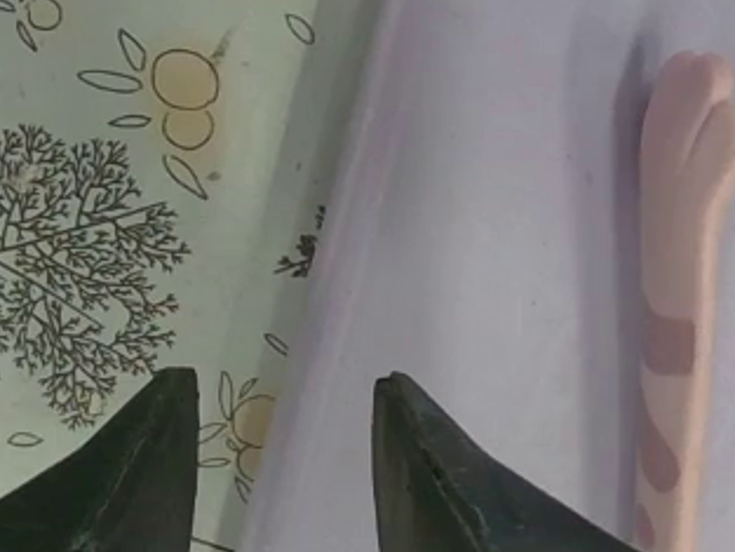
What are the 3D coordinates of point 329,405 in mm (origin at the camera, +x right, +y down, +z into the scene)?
(-7, 22, 177)

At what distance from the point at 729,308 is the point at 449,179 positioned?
2.19 inches

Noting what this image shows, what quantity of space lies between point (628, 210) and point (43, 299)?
3.95 inches

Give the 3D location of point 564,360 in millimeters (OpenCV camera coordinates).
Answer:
(34, 15, 181)

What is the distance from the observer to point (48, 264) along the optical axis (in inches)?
6.53

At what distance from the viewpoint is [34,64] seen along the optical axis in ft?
0.521

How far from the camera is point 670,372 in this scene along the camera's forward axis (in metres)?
0.164

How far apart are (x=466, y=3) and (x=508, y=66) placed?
0.041 ft

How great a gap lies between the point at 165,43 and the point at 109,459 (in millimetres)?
81

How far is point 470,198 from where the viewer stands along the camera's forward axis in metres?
0.173

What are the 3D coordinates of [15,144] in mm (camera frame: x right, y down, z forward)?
(-57, -21, 161)

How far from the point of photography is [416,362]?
178mm

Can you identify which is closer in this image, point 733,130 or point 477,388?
point 733,130

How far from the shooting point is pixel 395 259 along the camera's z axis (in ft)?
0.568

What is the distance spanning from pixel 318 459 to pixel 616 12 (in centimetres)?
9.1

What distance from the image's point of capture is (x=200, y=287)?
0.170 meters

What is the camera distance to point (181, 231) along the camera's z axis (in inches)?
6.61

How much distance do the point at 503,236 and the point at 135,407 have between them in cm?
7.7

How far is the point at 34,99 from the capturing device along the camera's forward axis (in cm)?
16.0
